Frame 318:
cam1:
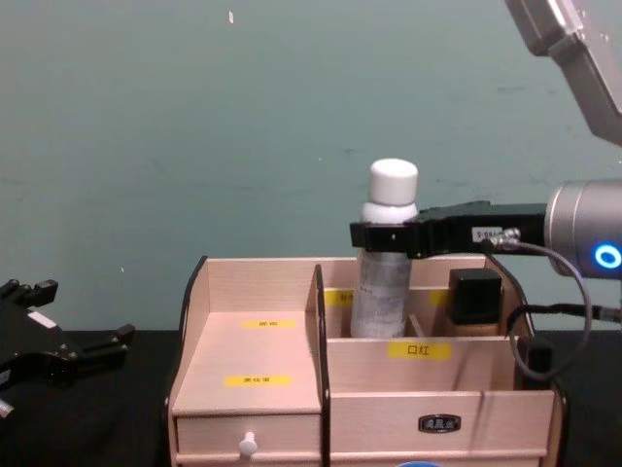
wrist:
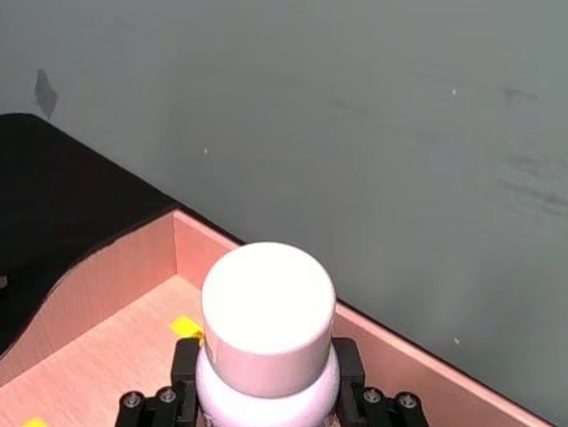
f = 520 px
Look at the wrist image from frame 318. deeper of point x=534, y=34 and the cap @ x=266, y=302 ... point x=534, y=34
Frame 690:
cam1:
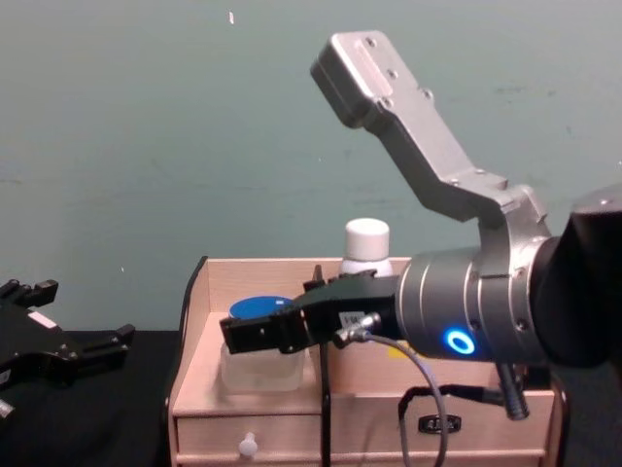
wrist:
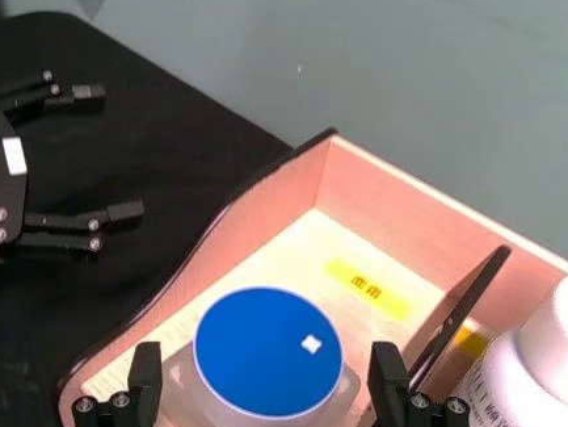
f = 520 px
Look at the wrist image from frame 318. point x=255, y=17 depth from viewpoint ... 16 inches
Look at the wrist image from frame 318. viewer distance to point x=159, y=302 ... 14 inches
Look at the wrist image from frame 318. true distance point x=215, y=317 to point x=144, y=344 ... 8 inches
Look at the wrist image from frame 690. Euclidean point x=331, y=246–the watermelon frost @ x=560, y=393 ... 6 inches
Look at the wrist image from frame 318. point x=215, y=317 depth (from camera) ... 5 inches
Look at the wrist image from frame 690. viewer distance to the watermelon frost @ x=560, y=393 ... 6 inches
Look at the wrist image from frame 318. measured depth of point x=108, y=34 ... 22 inches
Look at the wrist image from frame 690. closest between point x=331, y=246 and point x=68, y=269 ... point x=331, y=246
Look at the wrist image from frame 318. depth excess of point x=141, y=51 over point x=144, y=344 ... 9 inches
